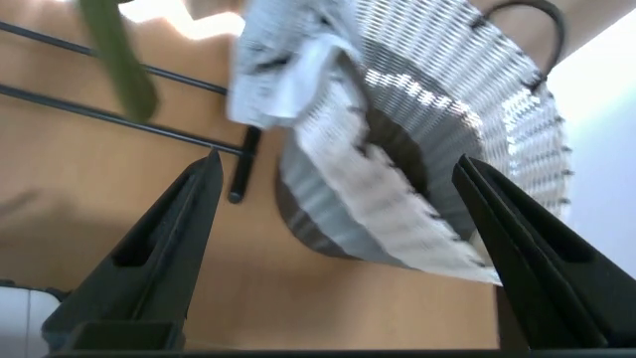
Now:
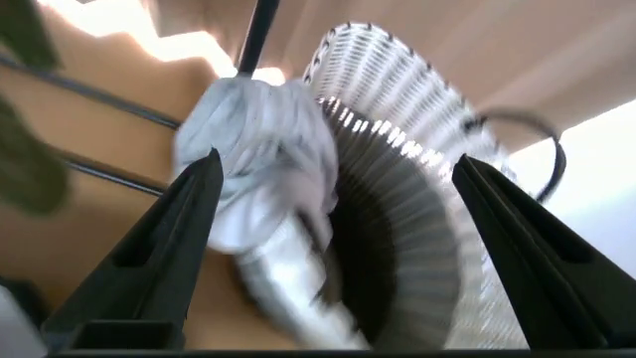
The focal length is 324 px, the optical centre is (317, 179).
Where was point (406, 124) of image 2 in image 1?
[419, 43]
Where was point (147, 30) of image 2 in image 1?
[183, 14]
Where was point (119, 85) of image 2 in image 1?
[164, 60]
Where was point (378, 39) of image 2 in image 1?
out of view
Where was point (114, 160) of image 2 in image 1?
[165, 122]
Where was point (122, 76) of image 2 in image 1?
[166, 52]
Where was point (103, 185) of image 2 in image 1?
[158, 142]
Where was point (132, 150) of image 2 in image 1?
[179, 113]
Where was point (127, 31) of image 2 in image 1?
[164, 16]
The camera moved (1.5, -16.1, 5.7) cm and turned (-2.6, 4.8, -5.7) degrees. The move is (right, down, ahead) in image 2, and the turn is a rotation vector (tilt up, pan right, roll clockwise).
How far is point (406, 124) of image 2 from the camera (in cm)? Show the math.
In image 1: (419, 43)
Lens distortion: small
Corrected for the turn = (419, 43) rotated by (2.6, -4.8, 5.7) degrees = (405, 38)
Shift in y = 38 − 124 = -86 px
Pixels from centre = 38 − 179 = -141 px
Depth = (focal length × move down − pixels from centre × move ahead) ÷ shift = (324 × (-16.1) − (-141) × 5.7) ÷ (-86) = (-5216.4 − (-803.7)) ÷ (-86) = -4412.7 ÷ (-86) = 51.3 cm
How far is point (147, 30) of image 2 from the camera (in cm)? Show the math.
In image 1: (183, 14)
Lens distortion: small
Corrected for the turn = (183, 14) rotated by (2.6, -4.8, 5.7) degrees = (165, -27)
Shift in y = -27 − 30 = -57 px
Pixels from centre = -27 − 179 = -206 px
Depth = (focal length × move down − pixels from centre × move ahead) ÷ shift = (324 × (-16.1) − (-206) × 5.7) ÷ (-57) = (-5216.4 − (-1174.2)) ÷ (-57) = -4042.2 ÷ (-57) = 70.9 cm
